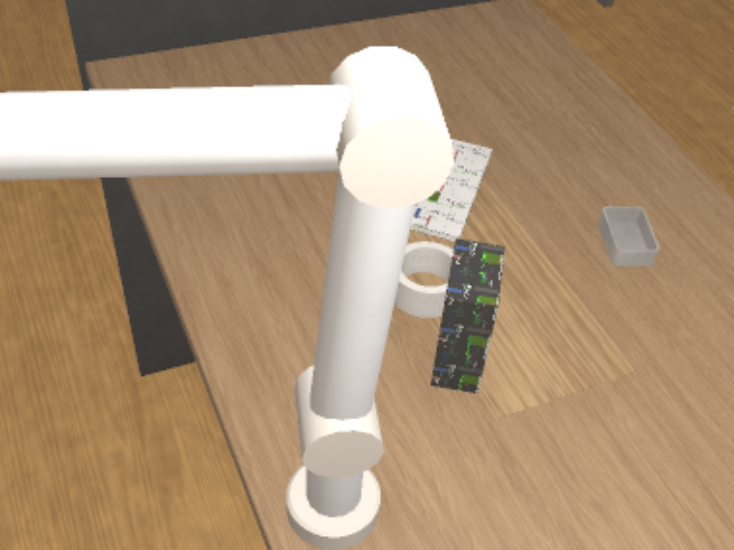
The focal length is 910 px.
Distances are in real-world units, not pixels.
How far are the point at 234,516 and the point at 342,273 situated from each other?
4.471 ft

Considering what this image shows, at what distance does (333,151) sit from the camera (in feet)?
2.041

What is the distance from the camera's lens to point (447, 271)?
1256 millimetres

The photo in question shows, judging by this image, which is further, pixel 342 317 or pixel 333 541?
pixel 333 541

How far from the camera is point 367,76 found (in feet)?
2.047

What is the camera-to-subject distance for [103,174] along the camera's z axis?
0.642 meters

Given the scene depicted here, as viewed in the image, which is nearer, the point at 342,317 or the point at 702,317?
the point at 342,317

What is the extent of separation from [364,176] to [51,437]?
1666mm

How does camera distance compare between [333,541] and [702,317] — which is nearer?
[333,541]

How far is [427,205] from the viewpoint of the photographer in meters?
1.366

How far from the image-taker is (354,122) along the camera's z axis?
602mm

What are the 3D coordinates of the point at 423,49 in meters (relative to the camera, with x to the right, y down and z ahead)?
(0.107, -0.419, 1.701)

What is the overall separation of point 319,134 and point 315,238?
0.702 metres

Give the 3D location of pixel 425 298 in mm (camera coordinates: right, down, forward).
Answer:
(78, 31, 1190)

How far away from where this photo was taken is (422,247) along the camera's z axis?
4.084ft

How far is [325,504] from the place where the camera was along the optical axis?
0.942 metres

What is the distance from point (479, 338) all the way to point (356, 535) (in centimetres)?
26.9
